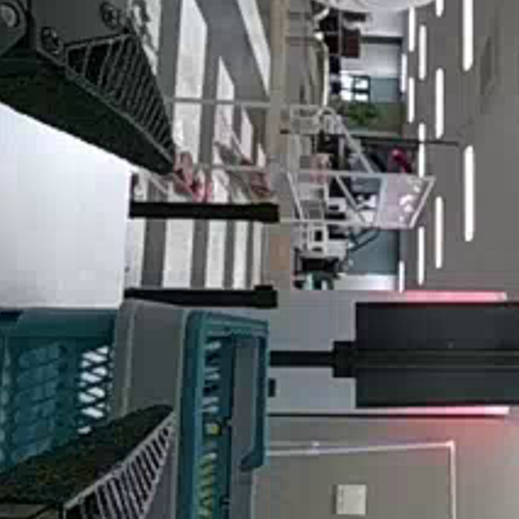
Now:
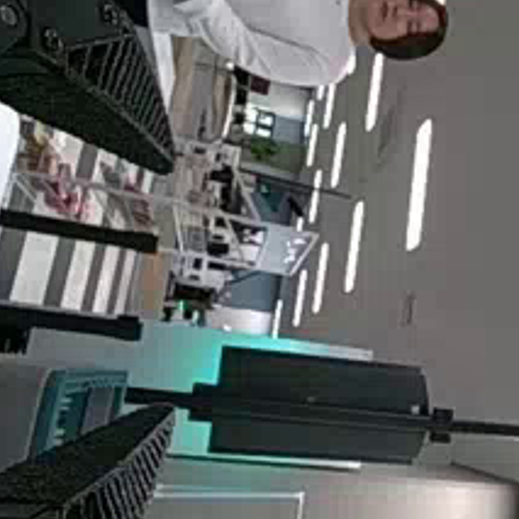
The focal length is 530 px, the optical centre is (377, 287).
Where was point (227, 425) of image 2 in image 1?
[371, 379]
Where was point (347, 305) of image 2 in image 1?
[470, 254]
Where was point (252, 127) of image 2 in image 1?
[349, 94]
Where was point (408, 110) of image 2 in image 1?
[506, 38]
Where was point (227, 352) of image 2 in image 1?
[360, 307]
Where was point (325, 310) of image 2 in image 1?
[448, 263]
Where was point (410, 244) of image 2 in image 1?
out of view
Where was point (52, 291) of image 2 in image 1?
[196, 273]
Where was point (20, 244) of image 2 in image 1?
[163, 234]
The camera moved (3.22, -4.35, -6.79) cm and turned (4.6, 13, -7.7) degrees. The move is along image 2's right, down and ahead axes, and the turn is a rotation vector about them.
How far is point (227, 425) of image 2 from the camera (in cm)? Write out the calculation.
Same point in image 1: (371, 379)
Lens distortion: small
With the camera's turn undone = (371, 379) rotated by (-4.6, -13, 7.7) degrees = (231, 417)
Shift in y = 417 - 425 = -8 px, too small to triangulate
Estimated depth: about 163.1 cm
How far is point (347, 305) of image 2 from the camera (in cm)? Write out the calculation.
Same point in image 1: (470, 254)
Lens distortion: small
With the camera's turn undone = (470, 254) rotated by (-4.6, -13, 7.7) degrees = (350, 301)
Shift in y = 301 - 305 = -4 px, too small to triangulate
Estimated depth: about 682.1 cm
